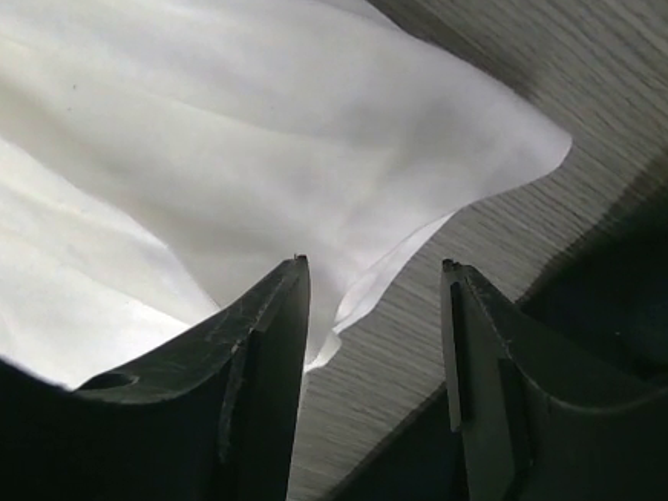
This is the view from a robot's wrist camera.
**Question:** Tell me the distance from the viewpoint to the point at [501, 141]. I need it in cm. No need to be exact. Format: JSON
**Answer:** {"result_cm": 17}

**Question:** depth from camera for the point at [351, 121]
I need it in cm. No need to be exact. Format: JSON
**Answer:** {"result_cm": 16}

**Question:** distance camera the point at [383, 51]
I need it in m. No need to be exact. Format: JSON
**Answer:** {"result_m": 0.15}

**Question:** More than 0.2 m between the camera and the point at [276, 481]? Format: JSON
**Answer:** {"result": false}

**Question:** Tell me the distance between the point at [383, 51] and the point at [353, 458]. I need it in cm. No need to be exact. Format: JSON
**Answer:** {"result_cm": 17}

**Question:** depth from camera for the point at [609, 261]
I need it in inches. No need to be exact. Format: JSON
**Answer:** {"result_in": 7}

